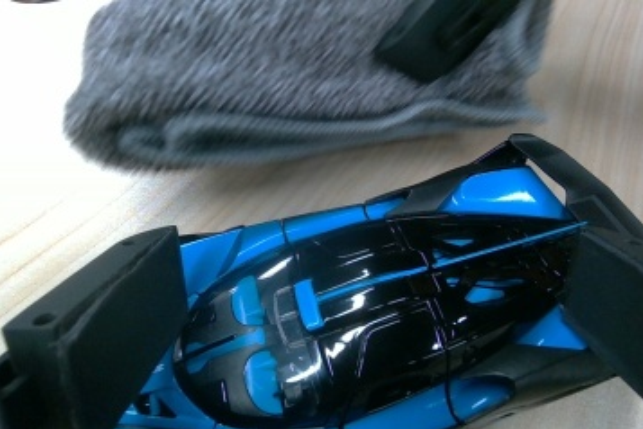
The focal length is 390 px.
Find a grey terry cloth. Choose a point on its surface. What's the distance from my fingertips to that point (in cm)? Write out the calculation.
Where the fingertips would meet: pixel (368, 242), depth: about 11.4 cm
Grey terry cloth: pixel (227, 82), depth: about 11.1 cm
Forward = object depth - fingertip depth = 11.1 - 11.4 = -0.3 cm
Right of the fingertips: about -4.0 cm
Down from the fingertips: about -4.6 cm
Distance = sqrt(forward^2 + right^2 + down^2) = sqrt((-0.3)^2 + (-4.0)^2 + (-4.6)^2) = 6.1 cm
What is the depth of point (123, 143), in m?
0.112
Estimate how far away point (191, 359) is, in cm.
8.8
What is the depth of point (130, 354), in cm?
6.5
